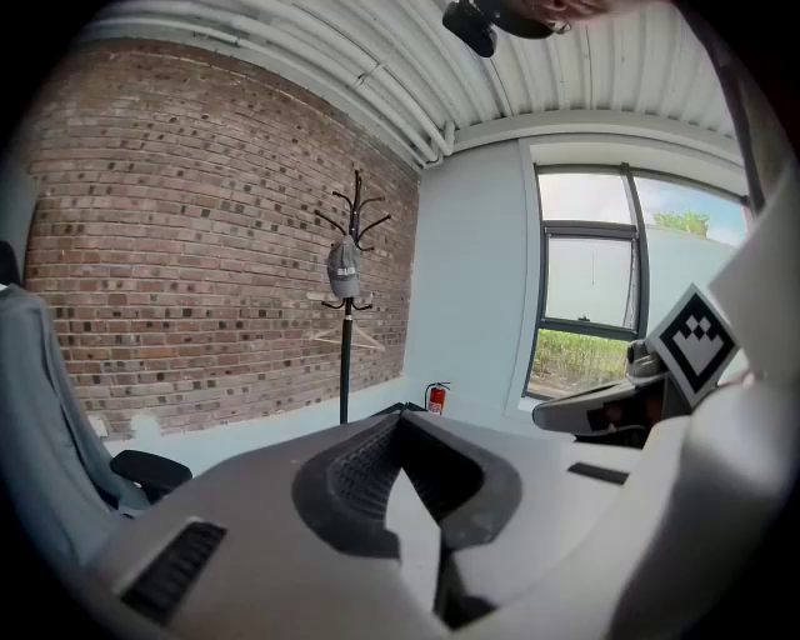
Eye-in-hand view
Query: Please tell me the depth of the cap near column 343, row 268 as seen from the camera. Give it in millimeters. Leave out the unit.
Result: 796
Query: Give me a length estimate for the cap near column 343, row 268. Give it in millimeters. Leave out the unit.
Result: 257
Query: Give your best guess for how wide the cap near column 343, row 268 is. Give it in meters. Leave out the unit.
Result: 0.137
